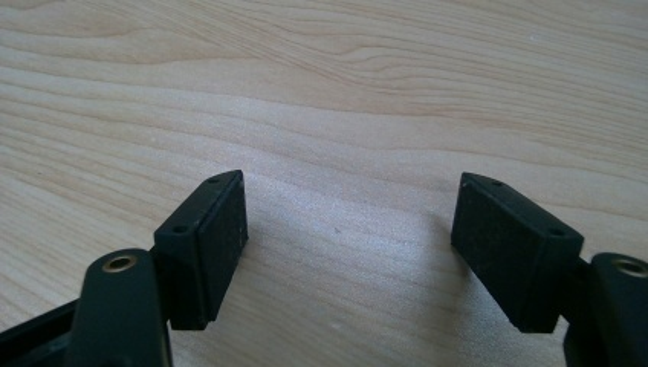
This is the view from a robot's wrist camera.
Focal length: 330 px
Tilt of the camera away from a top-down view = 28 degrees
